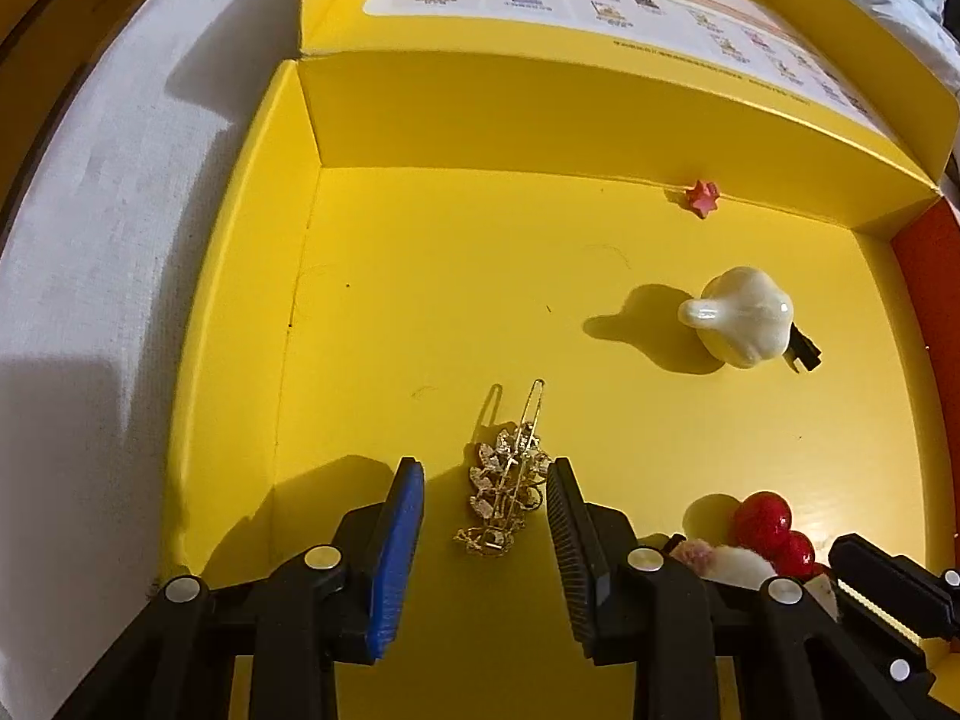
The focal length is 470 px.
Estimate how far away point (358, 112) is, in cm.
14.9
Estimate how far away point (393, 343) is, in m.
0.15
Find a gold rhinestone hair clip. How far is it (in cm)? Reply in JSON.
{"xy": [502, 490], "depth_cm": 13.1}
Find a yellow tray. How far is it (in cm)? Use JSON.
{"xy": [445, 284], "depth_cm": 15.8}
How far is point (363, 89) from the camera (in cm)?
14.0
